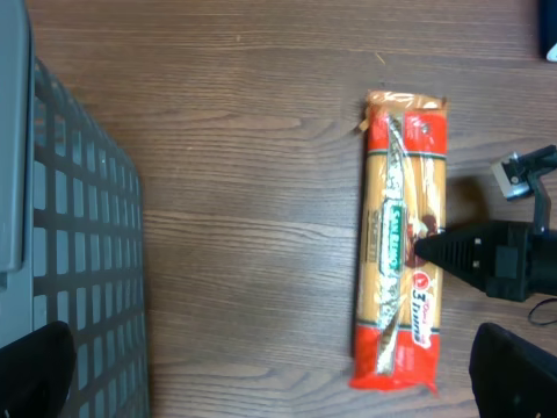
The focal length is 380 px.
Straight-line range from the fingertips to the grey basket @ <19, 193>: 13.6 cm.
